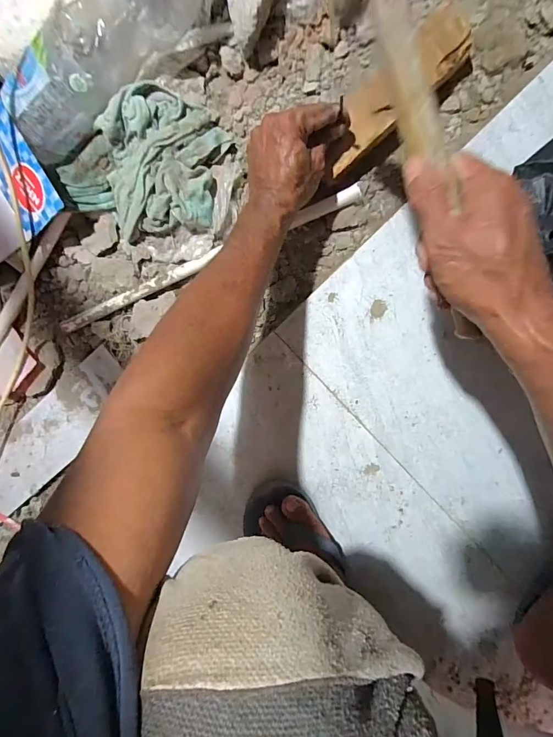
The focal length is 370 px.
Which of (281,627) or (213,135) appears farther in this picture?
(213,135)

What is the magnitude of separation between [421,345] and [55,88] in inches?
20.74

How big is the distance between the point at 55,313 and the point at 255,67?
44.2cm

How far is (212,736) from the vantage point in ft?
0.360

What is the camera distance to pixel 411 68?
0.801ft

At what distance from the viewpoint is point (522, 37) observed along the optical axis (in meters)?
0.432

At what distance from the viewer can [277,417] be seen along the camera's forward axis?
50.8 cm

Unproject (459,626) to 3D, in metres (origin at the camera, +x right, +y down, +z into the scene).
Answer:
(0.259, 0.365, 0.528)

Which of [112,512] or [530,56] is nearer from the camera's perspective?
[112,512]

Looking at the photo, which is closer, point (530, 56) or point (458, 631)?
point (530, 56)

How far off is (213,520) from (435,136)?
19.85 inches

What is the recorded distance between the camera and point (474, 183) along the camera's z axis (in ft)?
0.822

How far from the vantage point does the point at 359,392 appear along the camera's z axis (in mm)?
492

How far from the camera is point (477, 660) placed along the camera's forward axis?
20.93 inches

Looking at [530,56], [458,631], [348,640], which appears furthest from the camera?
[458,631]

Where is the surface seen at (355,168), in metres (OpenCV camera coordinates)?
(0.094, -0.239, 0.447)

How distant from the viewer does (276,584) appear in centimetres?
15.5

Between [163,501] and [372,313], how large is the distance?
36.4 centimetres

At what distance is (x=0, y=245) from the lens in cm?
52.7

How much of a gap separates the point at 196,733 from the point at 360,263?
44.9 centimetres

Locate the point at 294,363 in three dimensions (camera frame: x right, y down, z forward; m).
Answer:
(0.024, -0.007, 0.495)

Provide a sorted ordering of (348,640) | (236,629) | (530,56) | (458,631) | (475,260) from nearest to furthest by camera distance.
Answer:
(236,629) < (348,640) < (475,260) < (530,56) < (458,631)

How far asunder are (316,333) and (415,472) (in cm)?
22.8
